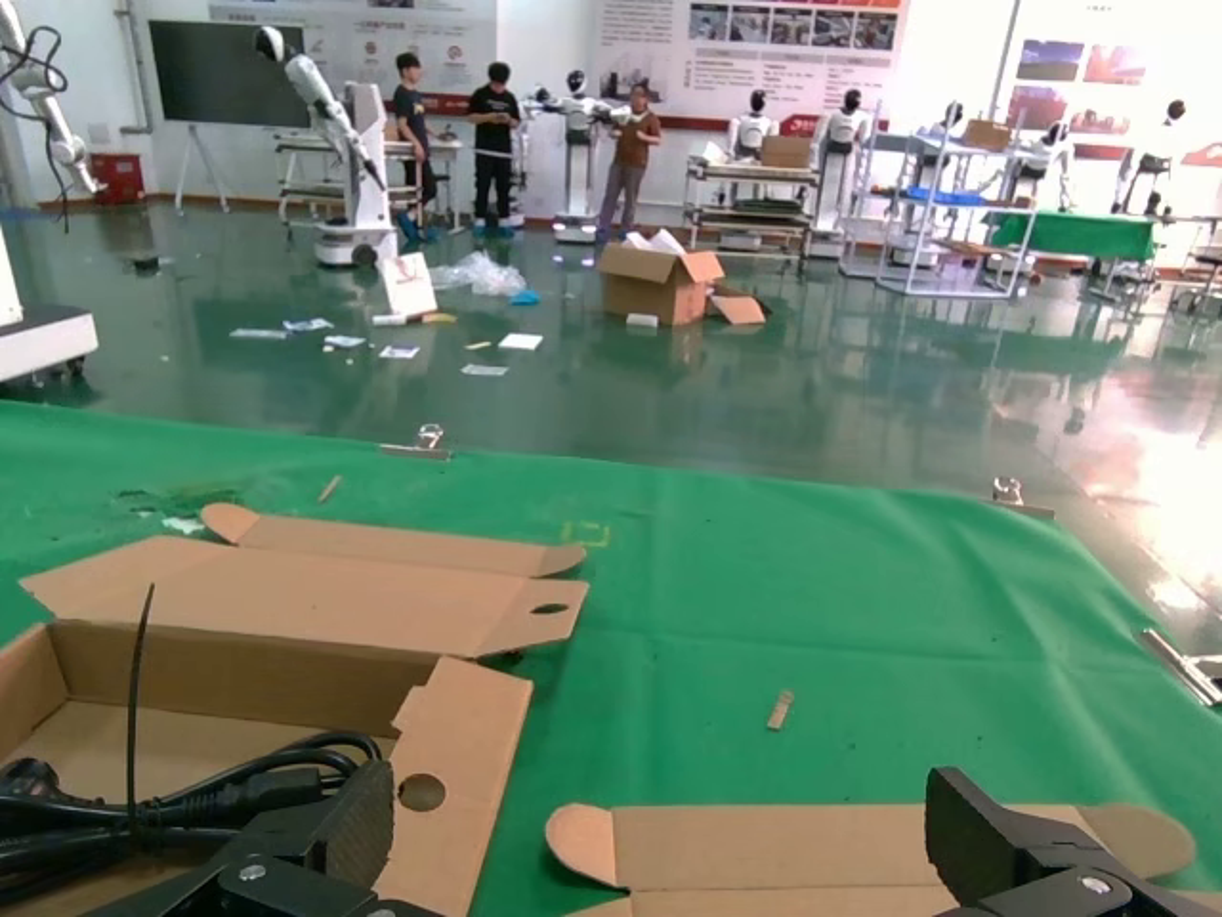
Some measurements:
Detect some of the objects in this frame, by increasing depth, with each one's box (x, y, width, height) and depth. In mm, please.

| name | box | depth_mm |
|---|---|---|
| black power cable | [0, 586, 382, 321] | 308 |
| open brown cardboard box | [546, 804, 649, 113] | 340 |
| open brown cardboard box | [0, 506, 588, 411] | 407 |
| white humanoid robot | [0, 0, 99, 382] | 2612 |
| white paper sheet | [498, 332, 46, 20] | 3939 |
| large cardboard carton | [598, 245, 126, 80] | 4282 |
| clear plastic bag | [430, 252, 97, 44] | 4860 |
| white humanoid robot | [254, 27, 143, 240] | 5056 |
| white humanoid robot | [1111, 99, 75, 117] | 5140 |
| white humanoid robot | [813, 90, 58, 143] | 5269 |
| large cardboard carton | [760, 136, 53, 32] | 5355 |
| white humanoid robot | [727, 90, 52, 72] | 5470 |
| blackboard | [149, 21, 160, 107] | 5789 |
| white humanoid robot | [533, 71, 97, 174] | 5857 |
| red box | [92, 153, 53, 53] | 5979 |

